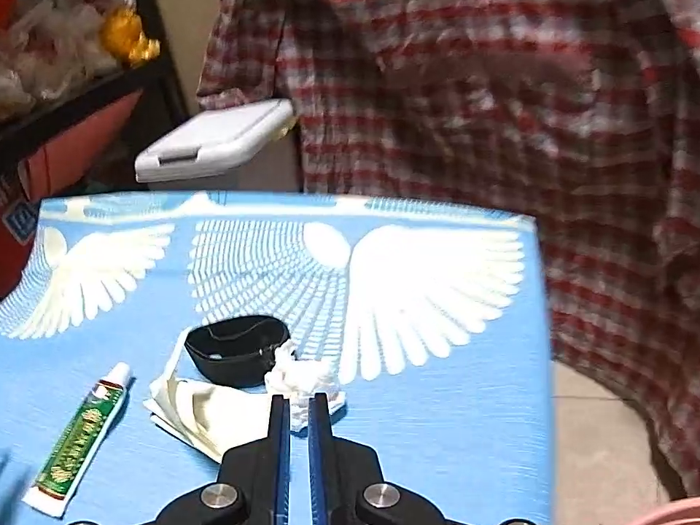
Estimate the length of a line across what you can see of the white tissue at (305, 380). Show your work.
Actual size ≈ 3.1 cm
Opposite edges: (281, 395), (331, 364)
Size in the image = √((331 − 281)² + (395 − 364)²) = 59 px
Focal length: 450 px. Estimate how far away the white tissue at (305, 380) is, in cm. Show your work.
Distance from the camera = focal length × actual size / size in the image = 450 × 3.1 / 59 = 23.6 cm
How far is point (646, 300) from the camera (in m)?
0.424
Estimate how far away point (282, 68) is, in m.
0.637
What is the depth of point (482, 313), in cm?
26.2
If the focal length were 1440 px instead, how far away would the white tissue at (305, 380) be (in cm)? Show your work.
Distance from the camera = focal length × actual size / size in the image = 1440 × 3.1 / 59 = 75.7 cm
